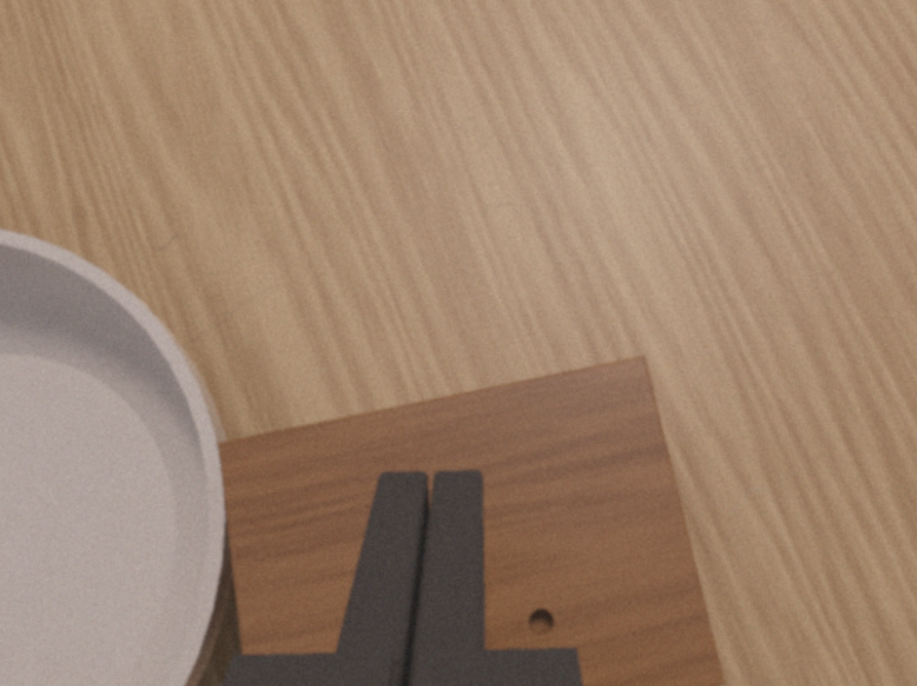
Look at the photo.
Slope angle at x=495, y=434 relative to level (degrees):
0
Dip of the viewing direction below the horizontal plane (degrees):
74
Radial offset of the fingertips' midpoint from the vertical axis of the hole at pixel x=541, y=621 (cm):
2.6
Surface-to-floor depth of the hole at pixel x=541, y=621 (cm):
0.5
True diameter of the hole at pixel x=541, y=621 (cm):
0.5
